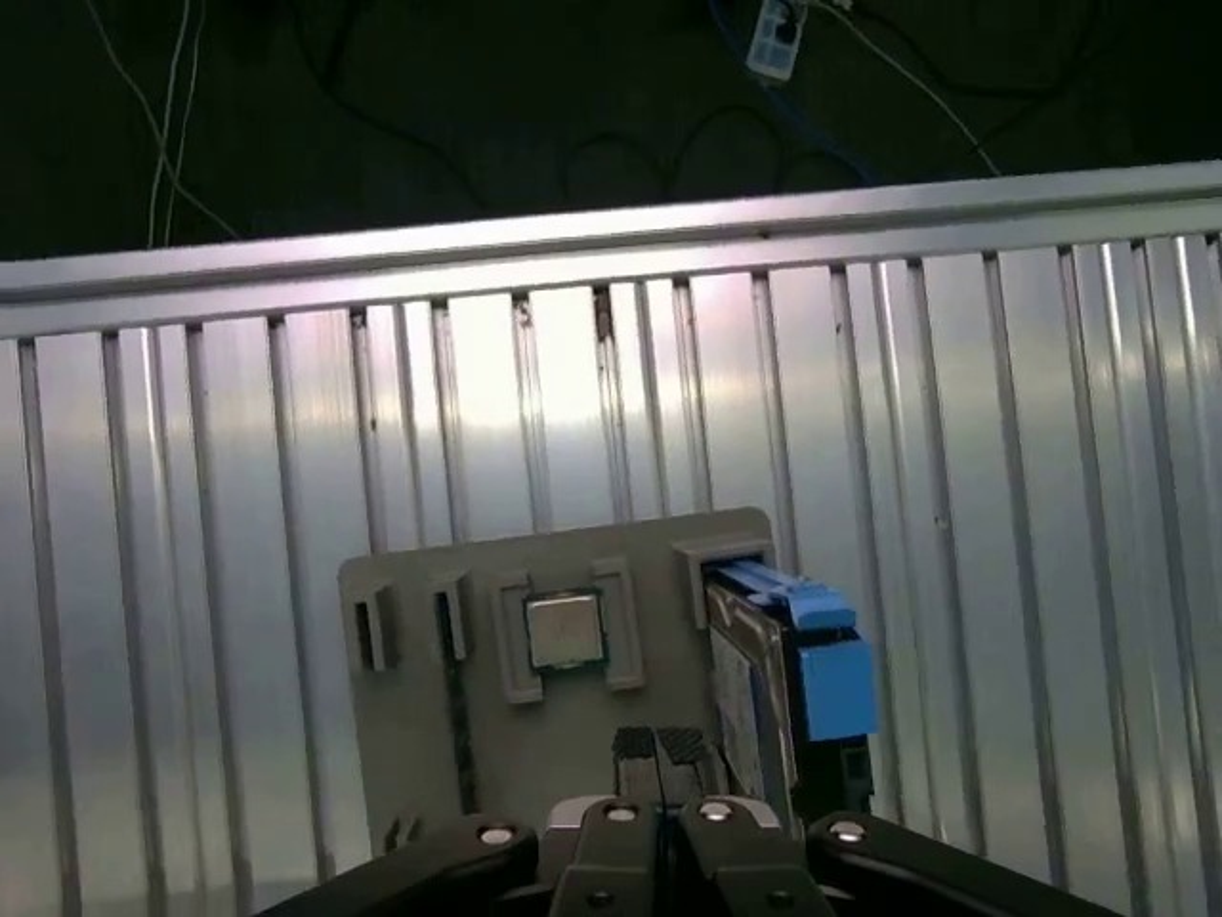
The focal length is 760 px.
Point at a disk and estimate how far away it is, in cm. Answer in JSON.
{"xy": [793, 669], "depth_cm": 21.5}
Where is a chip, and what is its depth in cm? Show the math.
Position in the image: (564, 633)
Edge pixels: (561, 593), (569, 667)
Size in pixels = √((569 - 561)² + (667 - 593)²) = 74 px
True size ≈ 3.4 cm
Distance from the camera = focal length · true size / size in pixels = 760 · 3.4 / 74 = 34.9 cm
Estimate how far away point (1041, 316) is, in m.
0.38
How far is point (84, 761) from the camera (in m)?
0.36
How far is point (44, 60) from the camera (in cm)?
120.2
